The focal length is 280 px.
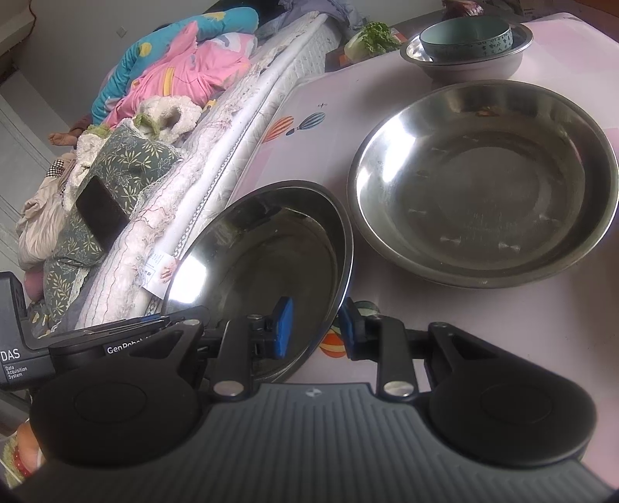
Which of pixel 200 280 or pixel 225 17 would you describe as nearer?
pixel 200 280

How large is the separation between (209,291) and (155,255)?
0.184 m

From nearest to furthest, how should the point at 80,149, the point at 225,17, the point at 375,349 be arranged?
1. the point at 375,349
2. the point at 80,149
3. the point at 225,17

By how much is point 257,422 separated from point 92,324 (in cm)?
34.5

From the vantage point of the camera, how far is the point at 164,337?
7.6 centimetres

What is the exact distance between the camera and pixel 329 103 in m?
0.401

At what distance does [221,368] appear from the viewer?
6.4 centimetres

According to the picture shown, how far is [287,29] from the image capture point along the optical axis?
3.409 feet

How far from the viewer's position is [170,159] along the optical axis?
456 mm

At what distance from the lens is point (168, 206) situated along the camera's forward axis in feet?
1.254

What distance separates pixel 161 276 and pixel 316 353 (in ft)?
0.879

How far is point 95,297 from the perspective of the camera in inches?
11.03

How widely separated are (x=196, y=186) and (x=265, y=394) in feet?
1.439

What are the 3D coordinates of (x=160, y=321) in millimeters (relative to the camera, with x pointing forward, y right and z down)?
(183, -112, 62)

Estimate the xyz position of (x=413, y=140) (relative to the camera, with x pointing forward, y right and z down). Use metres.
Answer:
(0.233, 0.087, -0.083)

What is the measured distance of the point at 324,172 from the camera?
0.299 meters

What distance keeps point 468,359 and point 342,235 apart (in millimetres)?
118

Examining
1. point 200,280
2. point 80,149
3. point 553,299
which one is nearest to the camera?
point 553,299

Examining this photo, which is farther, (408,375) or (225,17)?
(225,17)

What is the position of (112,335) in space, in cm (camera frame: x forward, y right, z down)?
(14.2, -12.8, 6.3)

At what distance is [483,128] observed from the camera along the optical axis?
0.208 meters

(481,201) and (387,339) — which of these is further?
(481,201)

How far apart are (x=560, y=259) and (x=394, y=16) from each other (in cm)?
188.1
